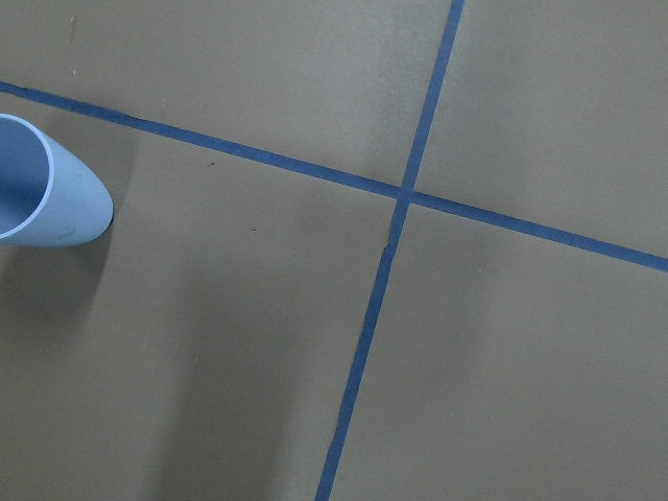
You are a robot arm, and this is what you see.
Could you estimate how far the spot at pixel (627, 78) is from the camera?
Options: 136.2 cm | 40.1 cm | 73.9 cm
40.1 cm
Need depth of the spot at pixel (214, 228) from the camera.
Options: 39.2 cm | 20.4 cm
39.2 cm
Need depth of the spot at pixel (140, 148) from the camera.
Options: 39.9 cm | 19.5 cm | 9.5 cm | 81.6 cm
39.9 cm
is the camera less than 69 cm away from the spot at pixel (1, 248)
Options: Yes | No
Yes
